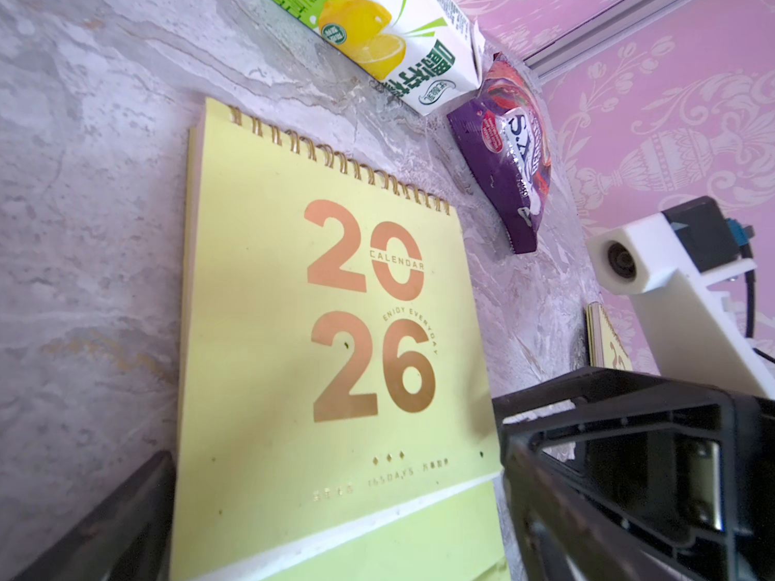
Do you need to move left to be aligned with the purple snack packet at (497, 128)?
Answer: no
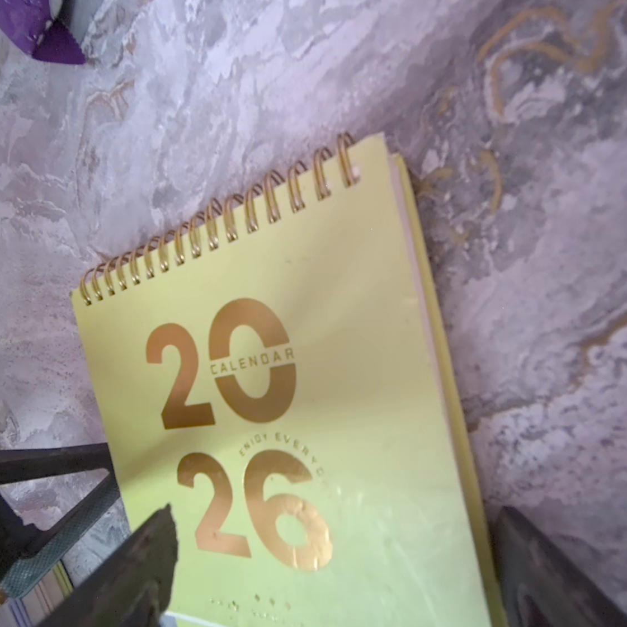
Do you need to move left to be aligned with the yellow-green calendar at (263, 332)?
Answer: yes
